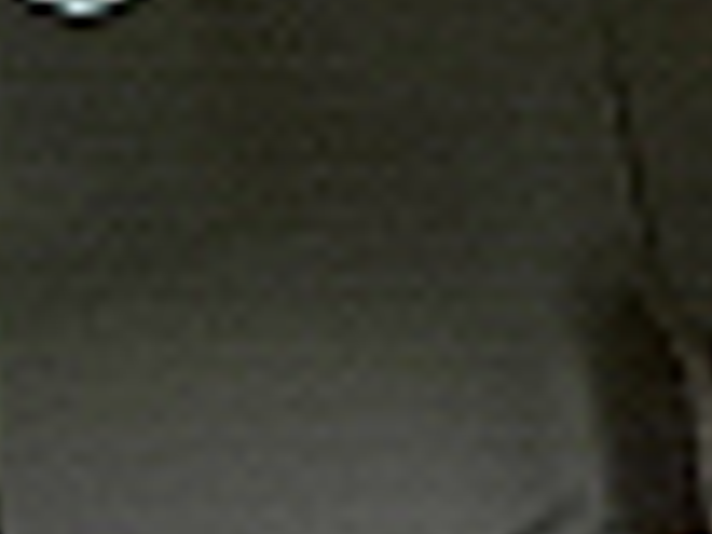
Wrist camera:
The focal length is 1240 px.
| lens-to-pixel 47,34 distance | 42.4 centimetres |
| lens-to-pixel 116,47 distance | 42.5 centimetres |
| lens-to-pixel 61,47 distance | 42.4 centimetres |
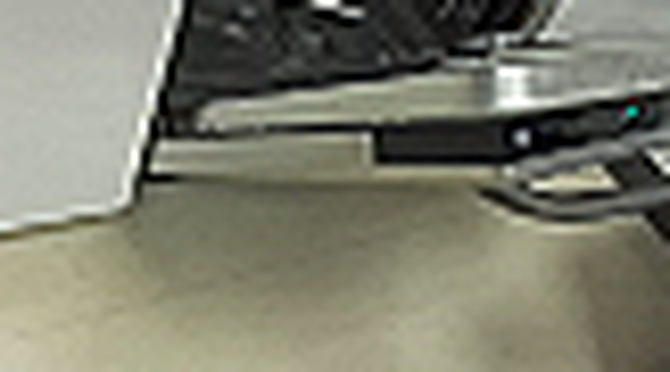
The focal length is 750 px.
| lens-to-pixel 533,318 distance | 135.7 centimetres |
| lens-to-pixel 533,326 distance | 134.2 centimetres |
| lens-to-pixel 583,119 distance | 54.7 centimetres |
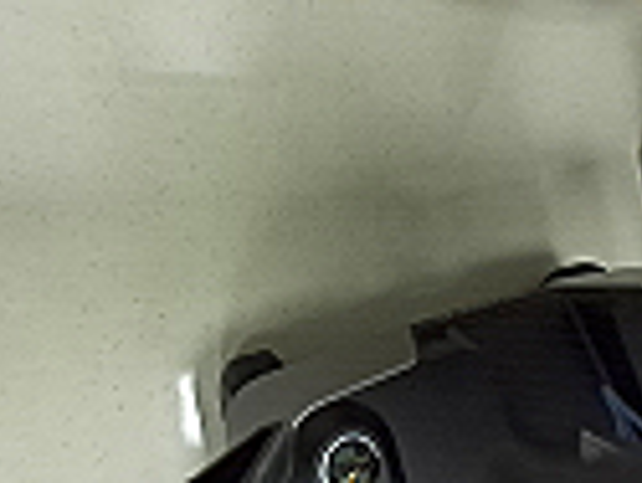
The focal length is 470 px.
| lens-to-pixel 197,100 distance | 70.3 centimetres |
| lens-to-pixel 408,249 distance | 77.3 centimetres |
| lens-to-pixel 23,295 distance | 59.3 centimetres |
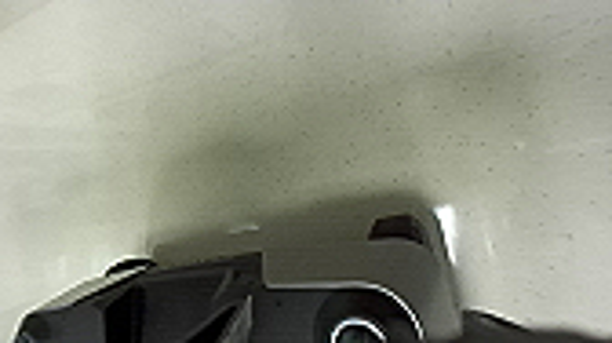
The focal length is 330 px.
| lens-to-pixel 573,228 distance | 45.9 centimetres |
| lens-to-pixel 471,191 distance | 50.9 centimetres |
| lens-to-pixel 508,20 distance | 48.9 centimetres |
